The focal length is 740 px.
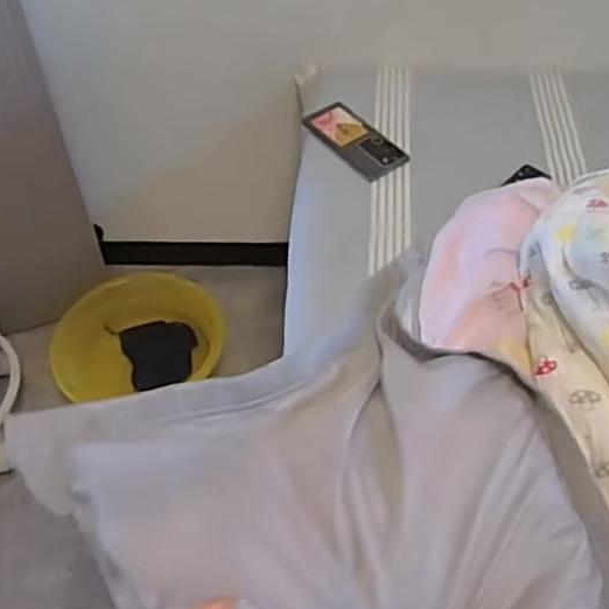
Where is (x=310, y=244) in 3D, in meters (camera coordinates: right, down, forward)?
(0.008, -0.078, 0.929)

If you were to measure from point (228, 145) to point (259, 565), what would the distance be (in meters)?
1.066

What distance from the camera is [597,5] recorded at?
3.713ft

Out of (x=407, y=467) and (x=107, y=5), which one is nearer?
(x=407, y=467)

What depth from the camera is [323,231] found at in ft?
3.045

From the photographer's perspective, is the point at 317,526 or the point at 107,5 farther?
the point at 107,5

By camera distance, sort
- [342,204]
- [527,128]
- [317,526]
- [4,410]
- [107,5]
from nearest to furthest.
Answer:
[317,526] < [342,204] < [527,128] < [4,410] < [107,5]

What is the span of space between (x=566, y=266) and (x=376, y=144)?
1.316 feet

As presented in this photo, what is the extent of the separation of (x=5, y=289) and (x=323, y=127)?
0.720m

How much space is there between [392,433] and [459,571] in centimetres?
10.7

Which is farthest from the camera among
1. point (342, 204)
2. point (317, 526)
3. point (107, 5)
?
point (107, 5)

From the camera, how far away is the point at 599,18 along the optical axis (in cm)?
113.1

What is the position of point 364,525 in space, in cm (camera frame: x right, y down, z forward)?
(4.3, 15.6, 54.3)

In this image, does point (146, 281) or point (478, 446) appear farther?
point (146, 281)

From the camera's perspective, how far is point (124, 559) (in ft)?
1.766

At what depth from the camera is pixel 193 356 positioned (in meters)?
1.344

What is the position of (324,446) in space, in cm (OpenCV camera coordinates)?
(1.6, 10.6, 56.8)

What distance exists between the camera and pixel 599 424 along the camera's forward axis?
64.1 centimetres

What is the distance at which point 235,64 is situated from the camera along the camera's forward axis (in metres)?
1.393

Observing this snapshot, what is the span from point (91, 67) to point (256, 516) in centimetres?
110.0

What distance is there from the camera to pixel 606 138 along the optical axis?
1.181 meters

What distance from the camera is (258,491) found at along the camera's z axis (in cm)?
54.2

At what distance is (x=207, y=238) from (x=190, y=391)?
88.8cm
